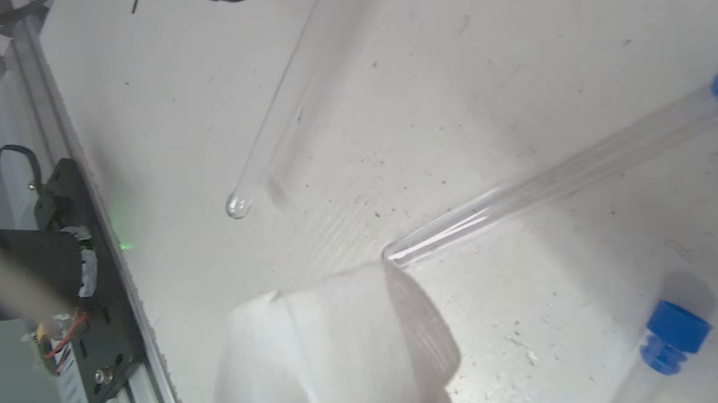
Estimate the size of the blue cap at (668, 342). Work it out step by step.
Actual size: about 2.2 cm
Edges: (655, 370), (686, 310)
Size in pixels = sqrt((686 - 655)^2 + (370 - 310)^2) = 68 px
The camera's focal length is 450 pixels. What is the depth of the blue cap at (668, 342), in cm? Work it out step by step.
Depth = focal length * actual size / size in pixels = 450 * 2.2 / 68 = 14.6 cm
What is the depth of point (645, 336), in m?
0.161
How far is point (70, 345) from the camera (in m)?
0.376
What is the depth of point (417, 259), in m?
0.212
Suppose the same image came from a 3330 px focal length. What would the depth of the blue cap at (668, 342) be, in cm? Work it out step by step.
Depth = focal length * actual size / size in pixels = 3330 * 2.2 / 68 = 107.7 cm
